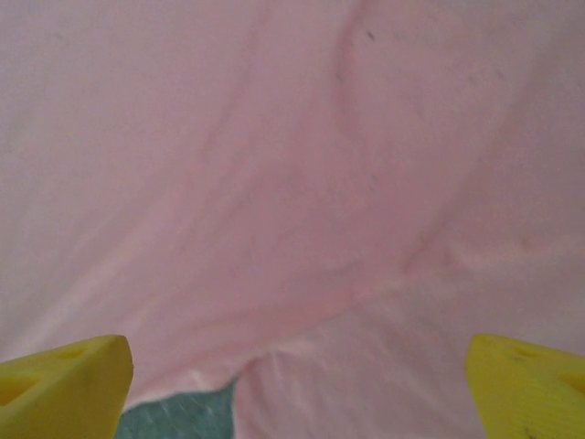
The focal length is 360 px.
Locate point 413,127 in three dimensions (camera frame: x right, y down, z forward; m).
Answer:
(0.061, -0.046, 0.184)

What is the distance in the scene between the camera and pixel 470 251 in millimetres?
171

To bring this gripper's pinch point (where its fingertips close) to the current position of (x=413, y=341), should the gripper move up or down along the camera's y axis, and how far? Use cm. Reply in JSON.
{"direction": "down", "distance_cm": 2.8}

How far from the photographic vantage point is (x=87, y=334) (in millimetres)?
264

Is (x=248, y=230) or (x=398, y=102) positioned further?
(x=248, y=230)

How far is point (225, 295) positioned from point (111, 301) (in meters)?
0.10

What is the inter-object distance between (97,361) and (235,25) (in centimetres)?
21.7

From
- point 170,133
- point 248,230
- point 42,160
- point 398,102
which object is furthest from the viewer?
point 42,160

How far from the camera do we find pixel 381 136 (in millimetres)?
190

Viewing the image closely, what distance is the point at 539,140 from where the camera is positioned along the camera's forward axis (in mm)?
163

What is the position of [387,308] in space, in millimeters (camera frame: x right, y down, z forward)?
(47, 48, 184)

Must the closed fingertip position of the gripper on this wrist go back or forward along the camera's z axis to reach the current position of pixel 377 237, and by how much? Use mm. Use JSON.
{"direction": "forward", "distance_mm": 95}

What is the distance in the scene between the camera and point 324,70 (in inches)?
8.06

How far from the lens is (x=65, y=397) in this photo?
69mm

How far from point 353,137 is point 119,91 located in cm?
18.6

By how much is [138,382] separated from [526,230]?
25.3 cm

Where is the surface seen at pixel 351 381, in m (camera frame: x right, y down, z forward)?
(0.029, 0.088, 0.189)

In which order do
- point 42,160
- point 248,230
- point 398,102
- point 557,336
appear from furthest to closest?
1. point 42,160
2. point 248,230
3. point 398,102
4. point 557,336

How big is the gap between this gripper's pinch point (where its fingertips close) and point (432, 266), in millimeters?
108

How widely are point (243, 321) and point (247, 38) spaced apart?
177 millimetres

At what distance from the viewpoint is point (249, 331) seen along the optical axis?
0.21 metres

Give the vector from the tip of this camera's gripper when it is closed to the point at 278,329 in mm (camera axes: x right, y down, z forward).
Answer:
(-11, 30, 113)

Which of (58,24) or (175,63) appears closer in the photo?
(175,63)

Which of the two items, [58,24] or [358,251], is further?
[58,24]

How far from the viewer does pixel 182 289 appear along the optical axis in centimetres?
23.4

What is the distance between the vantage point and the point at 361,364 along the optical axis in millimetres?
188

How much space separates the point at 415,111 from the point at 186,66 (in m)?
0.16
